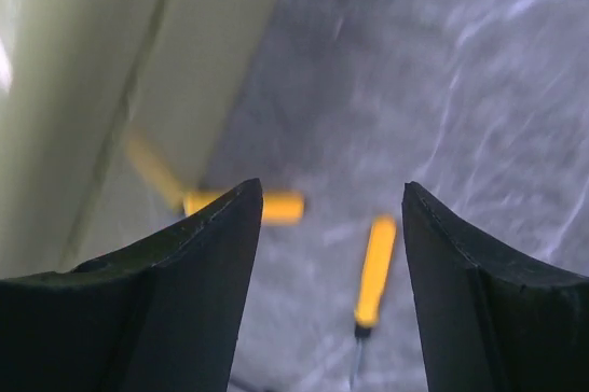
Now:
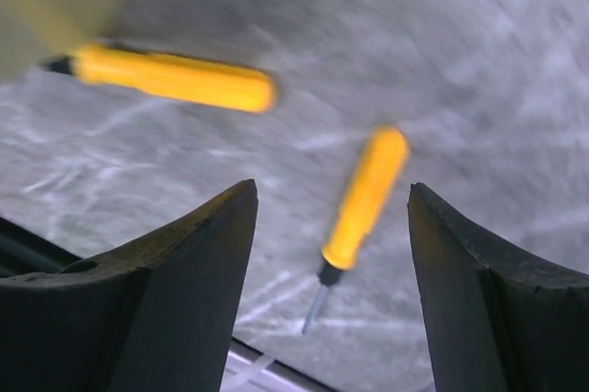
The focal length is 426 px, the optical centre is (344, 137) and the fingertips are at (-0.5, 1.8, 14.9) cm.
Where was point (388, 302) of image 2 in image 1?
[411, 350]
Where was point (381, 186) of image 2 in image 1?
[385, 256]
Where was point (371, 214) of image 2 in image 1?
[383, 279]
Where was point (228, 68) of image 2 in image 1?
[274, 193]
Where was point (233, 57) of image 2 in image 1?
[277, 186]
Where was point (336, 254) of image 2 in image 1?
[363, 314]
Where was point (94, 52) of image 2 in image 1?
[194, 196]
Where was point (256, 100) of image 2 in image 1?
[295, 212]
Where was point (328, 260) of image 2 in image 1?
[358, 321]
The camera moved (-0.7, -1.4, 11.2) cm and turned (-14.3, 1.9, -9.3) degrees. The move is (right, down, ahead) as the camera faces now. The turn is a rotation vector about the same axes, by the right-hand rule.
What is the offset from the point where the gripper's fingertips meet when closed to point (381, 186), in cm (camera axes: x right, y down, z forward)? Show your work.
In image 1: (385, 256)
Lens distortion: small
Corrected for the turn = (385, 256) rotated by (14.3, -1.9, 9.3) degrees = (359, 151)
Shift in y = 151 - 186 = -35 px
Pixels from centre = 151 - 137 = 14 px
Depth = (focal length * move down - pixels from centre * move ahead) / shift = (426 * (-1.4) - 14 * 11.2) / (-35) = (-596.4 - 156.8) / (-35) = -753.2 / (-35) = 21.5 cm
Right of the camera = (x - centre x) * depth / focal length = (381 - 344) * 21.5 / 426 = 1.9 cm
Down from the camera = (y - centre y) * depth / focal length = (186 - 137) * 21.5 / 426 = 2.5 cm
Offset = (right, down, depth) - fingertips = (1.9, 2.5, 21.5) - (-0.5, 1.8, 14.9) = (2.4, 0.7, 6.6) cm
If I closed now, would that point be between the fingertips? no
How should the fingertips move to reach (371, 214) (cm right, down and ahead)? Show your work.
In image 1: (383, 279)
Lens distortion: small
Corrected for the turn = (383, 279) rotated by (14.3, -1.9, 9.3) degrees = (353, 171)
Shift in y = 171 - 214 = -43 px
Pixels from centre = 171 - 137 = 34 px
Depth = (focal length * move down - pixels from centre * move ahead) / shift = (426 * (-1.4) - 34 * 11.2) / (-43) = (-596.4 - 380.8) / (-43) = -977.2 / (-43) = 22.7 cm
Right of the camera = (x - centre x) * depth / focal length = (371 - 344) * 22.7 / 426 = 1.4 cm
Down from the camera = (y - centre y) * depth / focal length = (214 - 137) * 22.7 / 426 = 4.1 cm
Offset = (right, down, depth) - fingertips = (1.4, 4.1, 22.7) - (-0.5, 1.8, 14.9) = (1.9, 2.3, 7.8) cm
If I closed now, would that point be between the fingertips? no
